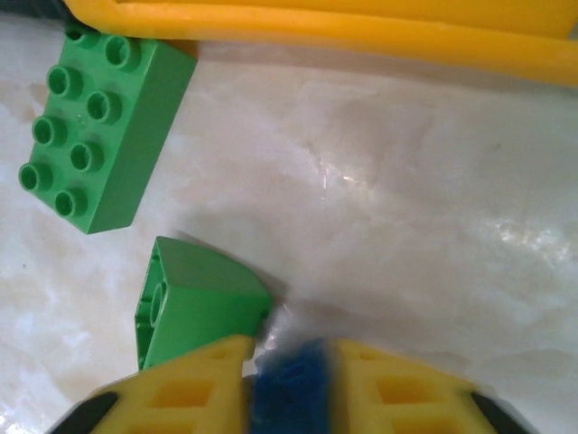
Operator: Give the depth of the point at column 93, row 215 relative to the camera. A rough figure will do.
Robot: The camera is 113 millimeters from the point at column 93, row 215.
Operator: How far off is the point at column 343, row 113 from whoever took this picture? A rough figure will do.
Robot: Looks like 101 millimeters.
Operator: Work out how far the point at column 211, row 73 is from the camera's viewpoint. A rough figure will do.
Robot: Roughly 112 millimeters.
